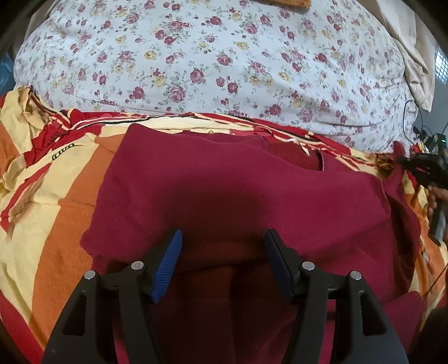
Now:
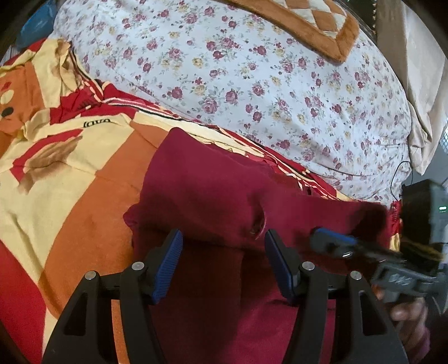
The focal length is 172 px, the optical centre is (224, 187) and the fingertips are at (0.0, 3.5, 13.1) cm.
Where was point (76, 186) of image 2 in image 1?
[44, 222]
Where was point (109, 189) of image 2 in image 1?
[72, 216]
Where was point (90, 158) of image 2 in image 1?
[55, 189]
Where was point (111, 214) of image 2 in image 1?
[76, 242]
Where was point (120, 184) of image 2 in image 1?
[82, 207]
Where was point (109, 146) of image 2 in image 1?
[73, 170]
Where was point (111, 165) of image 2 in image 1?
[74, 189]
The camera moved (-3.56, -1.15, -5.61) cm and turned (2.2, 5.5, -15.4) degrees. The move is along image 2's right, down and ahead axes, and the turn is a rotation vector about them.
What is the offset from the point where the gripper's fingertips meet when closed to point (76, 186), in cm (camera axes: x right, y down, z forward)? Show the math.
Same point in image 1: (44, 222)
Lens distortion: too large to triangulate
Depth by eye ≈ 13.7 cm
Right of the camera ≈ -16.3 cm
Down from the camera ≈ -0.1 cm
From the fingertips = (right, down, depth) - fingertips = (-16.3, -0.1, 13.7) - (0.0, 3.5, 13.1) = (-16.3, -3.6, 0.6) cm
Would the fingertips close on that exact spot? no
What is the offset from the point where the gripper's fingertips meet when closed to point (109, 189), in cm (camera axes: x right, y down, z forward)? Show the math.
Same point in image 1: (72, 216)
Lens distortion: too large to triangulate
Depth by eye ≈ 15.9 cm
Right of the camera ≈ -12.6 cm
Down from the camera ≈ 0.2 cm
From the fingertips = (right, down, depth) - fingertips = (-12.6, 0.2, 15.9) - (0.0, 3.5, 13.1) = (-12.6, -3.3, 2.8) cm
Would the fingertips close on that exact spot? no
